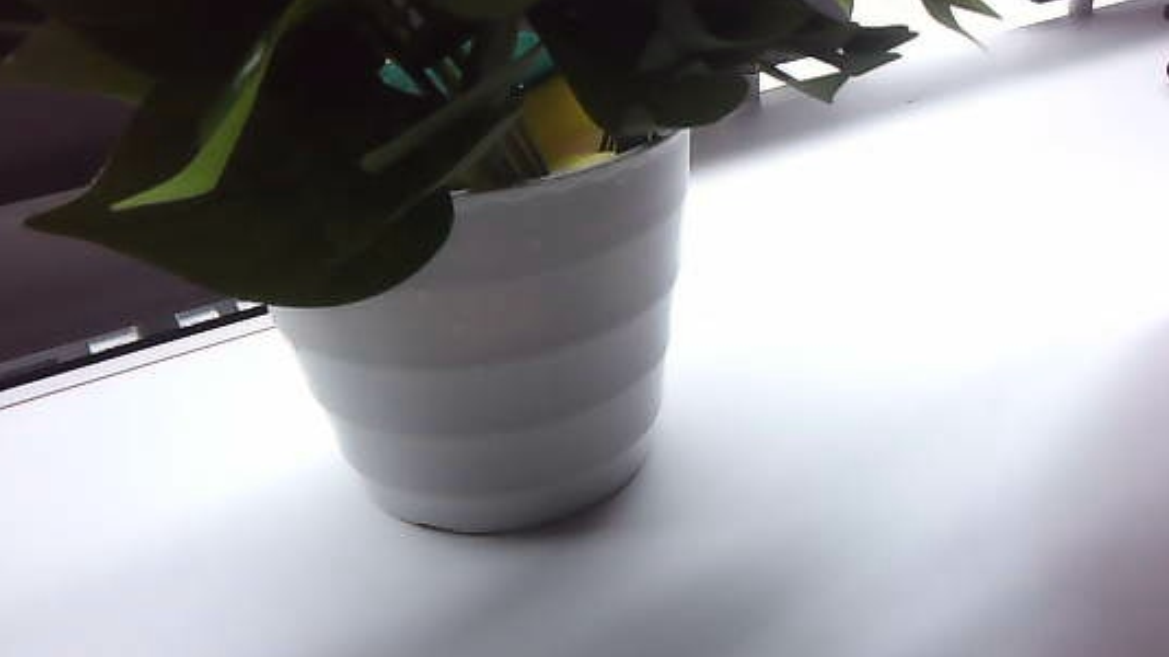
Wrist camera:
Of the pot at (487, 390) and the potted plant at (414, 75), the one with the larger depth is the pot.
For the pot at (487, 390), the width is 115 mm.
